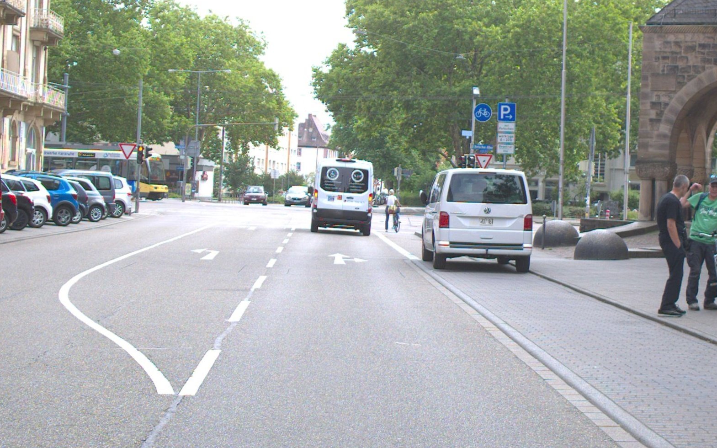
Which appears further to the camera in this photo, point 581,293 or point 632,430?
point 581,293

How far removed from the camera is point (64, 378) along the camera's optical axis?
11.8 meters

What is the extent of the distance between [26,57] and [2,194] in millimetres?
35970

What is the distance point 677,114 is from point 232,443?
135ft

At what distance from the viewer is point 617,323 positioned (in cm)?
1829

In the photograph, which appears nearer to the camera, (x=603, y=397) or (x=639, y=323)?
(x=603, y=397)

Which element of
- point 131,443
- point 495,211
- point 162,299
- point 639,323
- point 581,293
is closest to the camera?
point 131,443

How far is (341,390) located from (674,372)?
132 inches

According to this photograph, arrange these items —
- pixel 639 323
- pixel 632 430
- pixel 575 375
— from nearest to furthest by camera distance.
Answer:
pixel 632 430
pixel 575 375
pixel 639 323

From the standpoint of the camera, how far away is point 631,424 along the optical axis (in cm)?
1021

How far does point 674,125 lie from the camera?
159 ft

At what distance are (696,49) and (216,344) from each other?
36.2 m

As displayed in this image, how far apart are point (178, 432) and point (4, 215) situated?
25.7 meters

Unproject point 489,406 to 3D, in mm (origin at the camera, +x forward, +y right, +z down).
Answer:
(10974, 920, 1267)

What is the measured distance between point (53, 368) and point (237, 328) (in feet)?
12.8

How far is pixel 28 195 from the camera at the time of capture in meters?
40.0

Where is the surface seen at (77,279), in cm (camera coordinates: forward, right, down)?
(2320, -415, 82)

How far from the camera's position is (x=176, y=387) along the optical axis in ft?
37.5

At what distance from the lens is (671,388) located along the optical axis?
12.2 meters

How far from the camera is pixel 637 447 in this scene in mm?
9342

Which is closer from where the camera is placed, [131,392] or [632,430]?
[632,430]

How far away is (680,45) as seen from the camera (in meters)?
48.4

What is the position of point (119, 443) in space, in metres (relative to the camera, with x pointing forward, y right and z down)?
(9.00, -1.37, 1.25)
